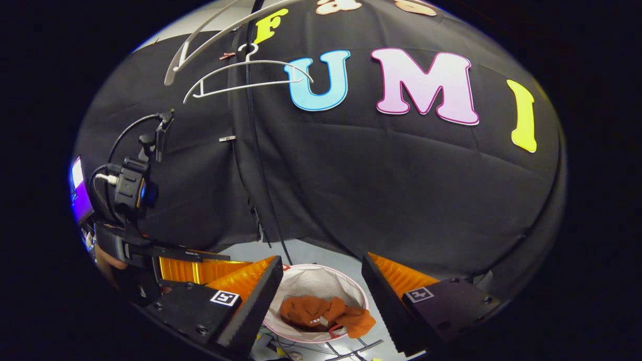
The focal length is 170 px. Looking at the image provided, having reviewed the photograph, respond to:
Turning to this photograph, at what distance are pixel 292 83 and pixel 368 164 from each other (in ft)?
1.663

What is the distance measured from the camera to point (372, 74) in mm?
428

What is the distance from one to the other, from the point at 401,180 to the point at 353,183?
190mm

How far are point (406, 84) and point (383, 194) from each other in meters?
0.452

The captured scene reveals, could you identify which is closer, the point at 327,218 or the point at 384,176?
the point at 384,176

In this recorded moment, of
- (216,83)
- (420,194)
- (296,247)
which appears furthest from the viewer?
(296,247)

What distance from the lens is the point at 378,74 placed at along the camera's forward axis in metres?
0.418

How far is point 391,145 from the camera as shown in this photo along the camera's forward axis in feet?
1.633

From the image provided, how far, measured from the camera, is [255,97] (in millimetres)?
768

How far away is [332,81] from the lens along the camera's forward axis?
507 mm

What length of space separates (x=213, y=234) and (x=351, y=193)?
120.0cm

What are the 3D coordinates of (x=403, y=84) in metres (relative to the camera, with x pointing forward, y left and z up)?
(0.389, -0.261, 0.344)

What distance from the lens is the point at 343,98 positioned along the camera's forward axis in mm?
517

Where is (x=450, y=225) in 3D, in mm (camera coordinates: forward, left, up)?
(458, -488, -187)

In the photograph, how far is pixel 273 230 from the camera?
4.043 feet

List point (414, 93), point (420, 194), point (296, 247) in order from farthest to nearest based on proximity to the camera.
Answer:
point (296, 247) → point (420, 194) → point (414, 93)

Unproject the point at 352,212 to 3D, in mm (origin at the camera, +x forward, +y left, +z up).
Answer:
(697, -137, -155)

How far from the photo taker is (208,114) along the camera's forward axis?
765 millimetres

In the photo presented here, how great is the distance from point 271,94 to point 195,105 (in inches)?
20.74

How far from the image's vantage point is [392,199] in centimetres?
56.6

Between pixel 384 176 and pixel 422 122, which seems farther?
pixel 384 176

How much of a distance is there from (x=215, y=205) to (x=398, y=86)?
4.268ft

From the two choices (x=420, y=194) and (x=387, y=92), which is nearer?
(x=387, y=92)
